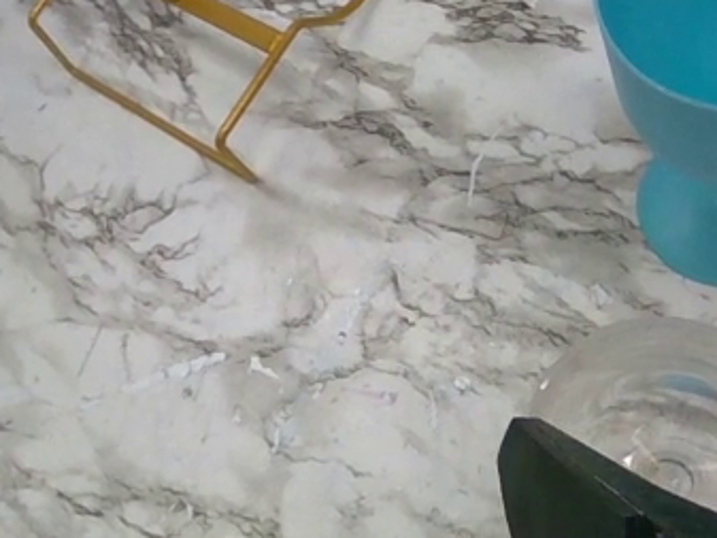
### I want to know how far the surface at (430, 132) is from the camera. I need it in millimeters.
452 millimeters

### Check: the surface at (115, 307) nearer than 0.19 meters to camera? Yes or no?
no

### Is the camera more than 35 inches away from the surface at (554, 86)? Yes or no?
no

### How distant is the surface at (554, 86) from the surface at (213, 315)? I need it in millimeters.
195 millimeters

